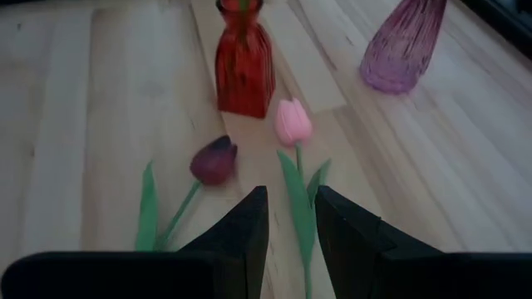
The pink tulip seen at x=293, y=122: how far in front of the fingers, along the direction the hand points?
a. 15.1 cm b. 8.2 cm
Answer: a
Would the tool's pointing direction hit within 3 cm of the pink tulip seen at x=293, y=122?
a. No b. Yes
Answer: b
